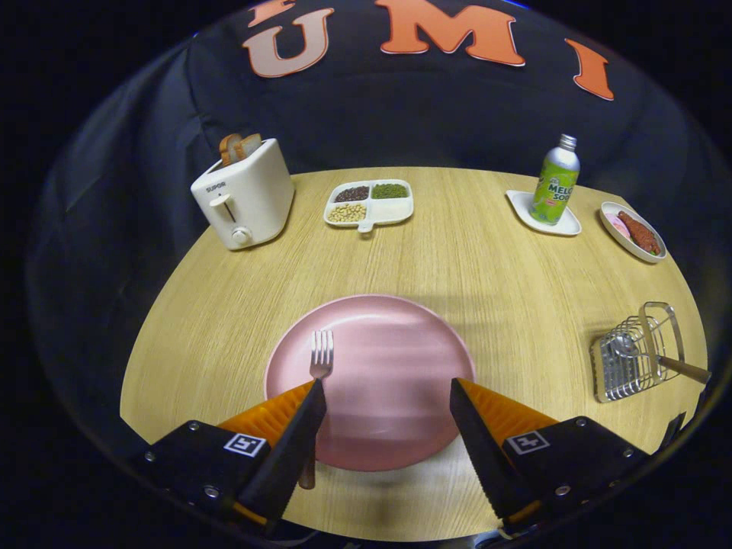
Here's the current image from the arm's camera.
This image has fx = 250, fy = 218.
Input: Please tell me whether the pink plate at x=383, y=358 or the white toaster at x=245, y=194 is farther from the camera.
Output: the white toaster
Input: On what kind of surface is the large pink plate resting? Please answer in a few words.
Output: A light wooden table
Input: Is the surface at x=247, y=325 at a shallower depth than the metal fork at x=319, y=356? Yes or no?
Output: no
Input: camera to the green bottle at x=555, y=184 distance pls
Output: 28.3 centimeters
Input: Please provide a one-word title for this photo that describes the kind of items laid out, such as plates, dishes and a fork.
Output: Tableware
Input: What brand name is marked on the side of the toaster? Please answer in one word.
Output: SUPOR
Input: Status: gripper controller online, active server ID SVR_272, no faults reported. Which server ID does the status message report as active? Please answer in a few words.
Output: SVR_272
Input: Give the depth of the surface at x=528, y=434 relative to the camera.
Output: 5.8 centimeters
